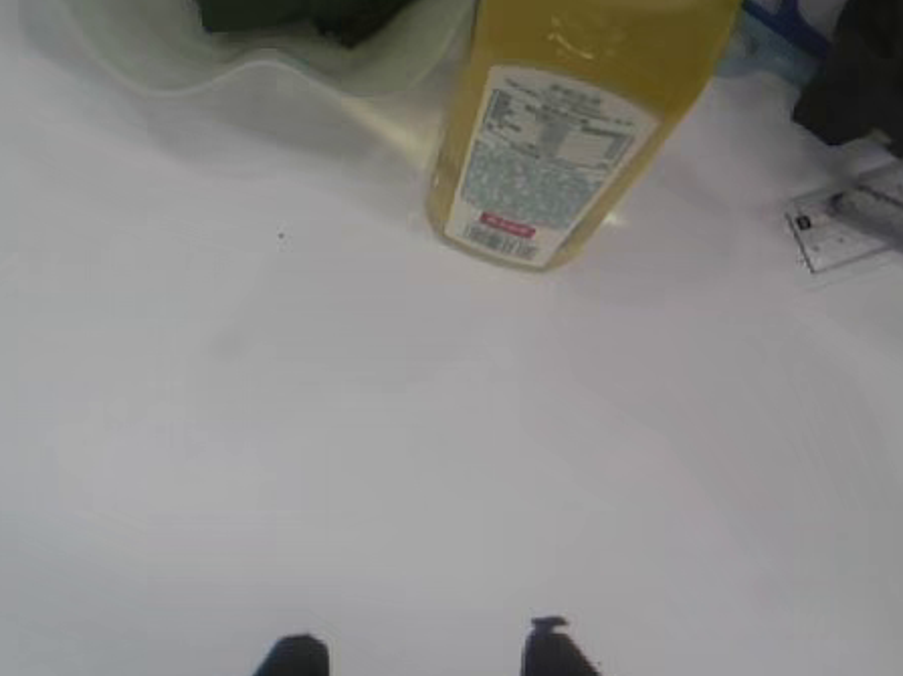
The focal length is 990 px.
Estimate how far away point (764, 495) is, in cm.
35.4
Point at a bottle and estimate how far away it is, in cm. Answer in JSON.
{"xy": [578, 83], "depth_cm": 23.2}
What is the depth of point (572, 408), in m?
0.35
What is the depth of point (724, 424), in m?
0.36
